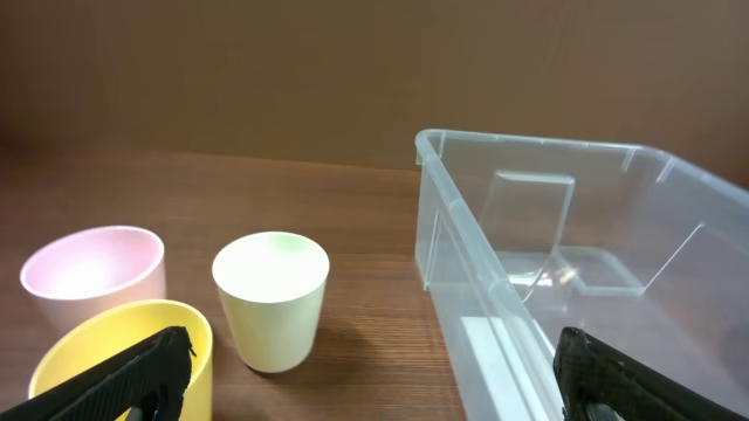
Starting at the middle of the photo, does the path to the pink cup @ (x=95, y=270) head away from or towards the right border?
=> Away from
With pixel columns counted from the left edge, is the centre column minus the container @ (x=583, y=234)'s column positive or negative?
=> Negative
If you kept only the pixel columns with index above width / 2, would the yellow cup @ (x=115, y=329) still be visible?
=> No
